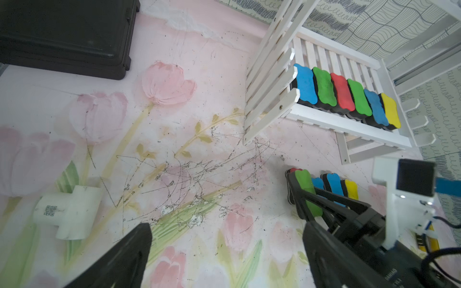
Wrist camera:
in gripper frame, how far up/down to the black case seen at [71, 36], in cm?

The gripper should go 11.0 cm up.

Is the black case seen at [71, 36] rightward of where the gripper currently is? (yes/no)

no

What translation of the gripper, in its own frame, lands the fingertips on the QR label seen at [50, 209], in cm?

Go 21.9 cm left, 7.4 cm down and 8.0 cm forward.

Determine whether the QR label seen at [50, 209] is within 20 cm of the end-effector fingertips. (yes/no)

no

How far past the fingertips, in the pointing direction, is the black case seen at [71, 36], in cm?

That'd be 23.4 cm.

